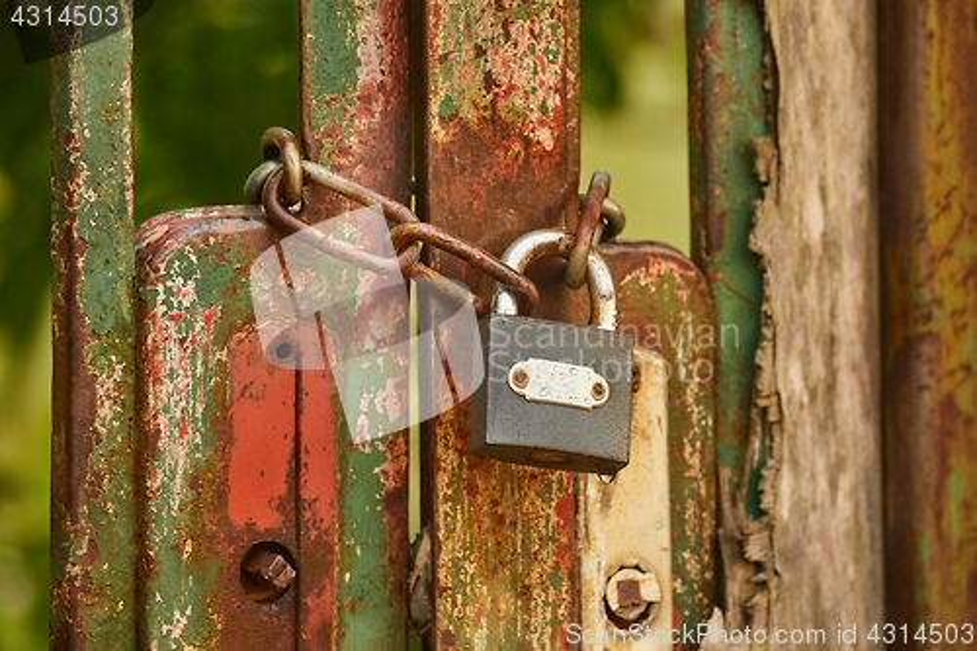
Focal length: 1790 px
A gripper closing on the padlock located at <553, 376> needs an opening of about 2.0 inches.
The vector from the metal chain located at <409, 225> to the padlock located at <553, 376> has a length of 2.9 inches.
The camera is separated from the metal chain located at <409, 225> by 24.9 inches.
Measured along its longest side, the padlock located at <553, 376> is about 3.3 inches.
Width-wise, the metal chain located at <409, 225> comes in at 0.8 inches.
